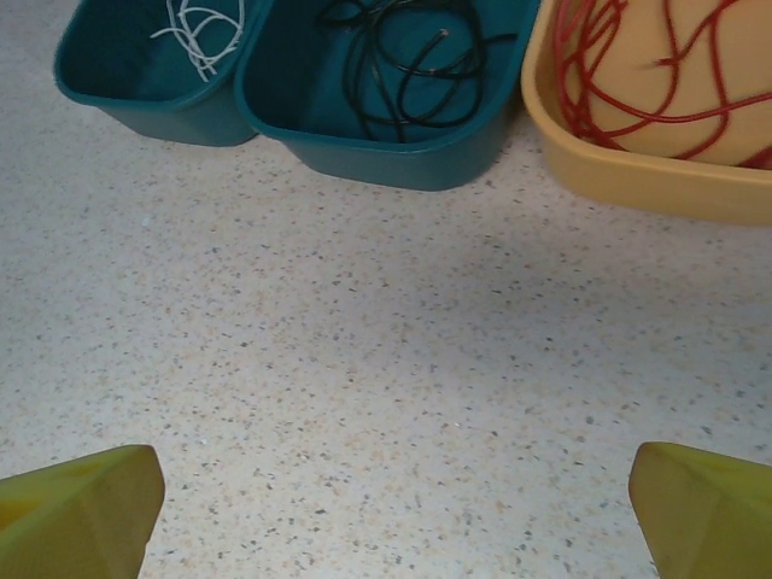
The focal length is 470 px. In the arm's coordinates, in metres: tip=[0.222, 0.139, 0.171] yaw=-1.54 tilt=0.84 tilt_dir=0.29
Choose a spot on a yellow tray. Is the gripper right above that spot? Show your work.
Yellow tray: pixel (695, 189)
Going straight down, the gripper lands at: (482, 466)
Offset right in the image ≈ 0.103 m
Offset up in the image ≈ 0.111 m
Image right, in the arm's axes = (cos(yaw), sin(yaw)) = (cos(-1.54), sin(-1.54)) = (0.031, -1.000)
Image up, in the arm's axes = (-sin(yaw), cos(yaw)) = (1.000, 0.031)
Move = offset right × image right + offset up × image up = 0.103 × (0.031, -1.000) + 0.111 × (1.000, 0.031) = (0.114, -0.100) m
Goal = tip + move = (0.222, 0.139) + (0.114, -0.100) = (0.336, 0.039) m
Length of the move = √(0.114² + (-0.100)²) = 0.152 m
Lined up (within 0.02 m)? 0.152 ≥ 0.02, so no
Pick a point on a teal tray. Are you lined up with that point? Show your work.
Teal tray: pixel (138, 77)
Going straight down, the gripper lands at: (482, 466)
Offset right in the image ≈ -0.253 m
Offset up in the image ≈ 0.299 m
Image right, in the arm's axes = (cos(yaw), sin(yaw)) = (cos(-1.54), sin(-1.54)) = (0.031, -1.000)
Image up, in the arm's axes = (-sin(yaw), cos(yaw)) = (1.000, 0.031)
Move = offset right × image right + offset up × image up = -0.253 × (0.031, -1.000) + 0.299 × (1.000, 0.031) = (0.291, 0.262) m
Goal = tip + move = (0.222, 0.139) + (0.291, 0.262) = (0.513, 0.401) m
Length of the move = √(0.291² + 0.262²) = 0.392 m
Lined up (within 0.02 m)? 0.392 ≥ 0.02, so no
